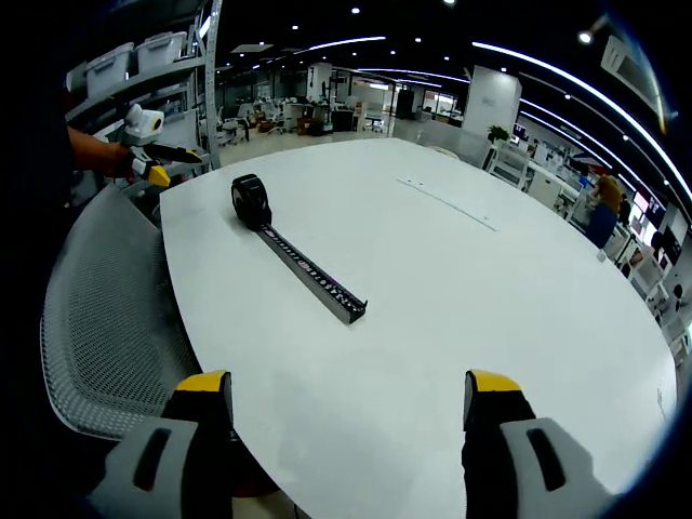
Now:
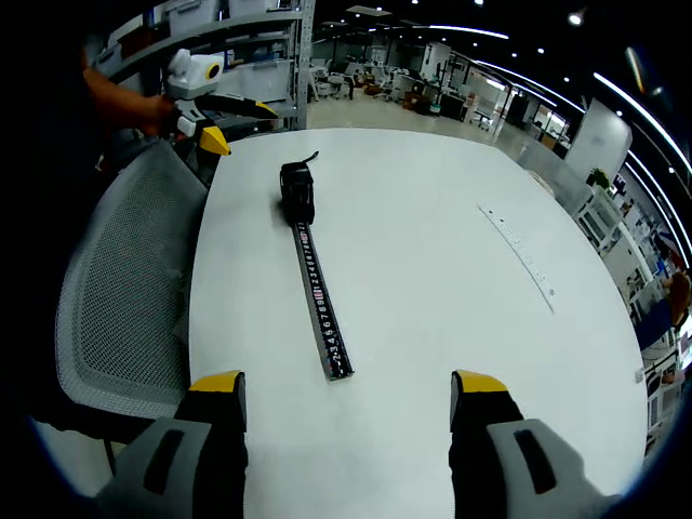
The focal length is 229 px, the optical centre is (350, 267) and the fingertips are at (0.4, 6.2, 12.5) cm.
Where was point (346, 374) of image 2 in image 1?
[360, 313]
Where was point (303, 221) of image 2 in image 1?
[264, 223]
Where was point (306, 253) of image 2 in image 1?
[278, 242]
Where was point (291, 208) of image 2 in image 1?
[248, 216]
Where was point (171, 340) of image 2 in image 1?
[171, 353]
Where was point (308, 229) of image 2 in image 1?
[271, 227]
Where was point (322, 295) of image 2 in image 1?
[307, 264]
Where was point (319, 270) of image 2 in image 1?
[295, 250]
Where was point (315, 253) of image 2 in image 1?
[285, 240]
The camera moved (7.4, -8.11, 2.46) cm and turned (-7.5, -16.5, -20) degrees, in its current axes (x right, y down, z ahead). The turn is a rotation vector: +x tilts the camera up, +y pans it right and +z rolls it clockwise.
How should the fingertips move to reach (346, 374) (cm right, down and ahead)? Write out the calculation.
Match in image 1: (360, 313)
Lens distortion: too large to triangulate
Estimated depth ≈ 21.9 cm
Right of the camera ≈ -0.4 cm
Down from the camera ≈ 11.1 cm
From the fingertips = (right, down, depth) − fingertips = (-0.4, 11.1, 21.9) − (0.4, 6.2, 12.5) = (-0.8, 4.9, 9.4) cm
Between the fingers? no
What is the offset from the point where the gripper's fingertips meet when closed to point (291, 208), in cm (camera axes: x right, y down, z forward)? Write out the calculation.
Match in image 1: (248, 216)
Lens distortion: small
Without the rotation = (248, 216) rotated by (7.5, 16.5, 20) degrees = (343, 168)
Disparity in x = 343 − 291 = 52 px
Pixels from centre = 343 − 350 = -7 px
Depth = (focal length × move right − pixels from centre × move ahead) / disparity = (229 × 7.4 − (-7) × 2.46) / 52 = (1694.6 − (-17.22)) / 52 = 1711.82 / 52 = 32.9 cm
Right of the camera ≈ -8.9 cm
Down from the camera ≈ -9.0 cm
From the fingertips = (right, down, depth) − fingertips = (-8.9, -9.0, 32.9) − (0.4, 6.2, 12.5) = (-9.3, -15.2, 20.4) cm
Between the fingers? no
